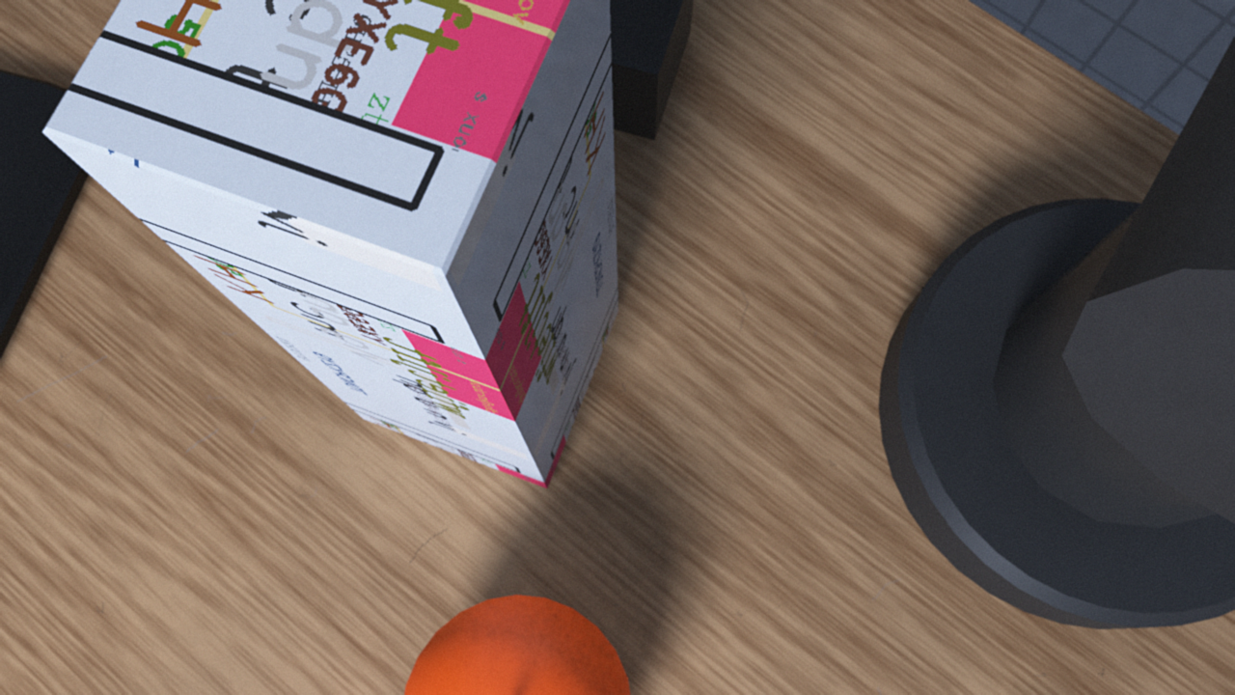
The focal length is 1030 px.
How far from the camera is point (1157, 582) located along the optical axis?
31.3 cm

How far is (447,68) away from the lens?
0.167 m

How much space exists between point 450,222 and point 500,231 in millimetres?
21

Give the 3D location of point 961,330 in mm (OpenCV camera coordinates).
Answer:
(112, -6, 337)

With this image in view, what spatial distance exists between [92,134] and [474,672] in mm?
177

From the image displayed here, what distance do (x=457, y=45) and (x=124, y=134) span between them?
0.055m

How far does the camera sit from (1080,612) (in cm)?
31.4

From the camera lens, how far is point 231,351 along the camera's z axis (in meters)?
0.374

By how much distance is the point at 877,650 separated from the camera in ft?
1.122

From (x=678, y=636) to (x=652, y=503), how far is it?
1.78 inches

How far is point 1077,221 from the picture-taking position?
0.347 metres

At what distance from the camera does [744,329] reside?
14.74 inches

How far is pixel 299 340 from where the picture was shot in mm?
260

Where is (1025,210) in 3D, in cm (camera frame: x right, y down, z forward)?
(13.9, -4.7, 35.2)

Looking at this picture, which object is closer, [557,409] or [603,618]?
[557,409]

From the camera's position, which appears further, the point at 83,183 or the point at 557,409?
the point at 83,183

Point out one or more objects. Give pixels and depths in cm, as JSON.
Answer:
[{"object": "box", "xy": [381, 194], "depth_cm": 16.0}]
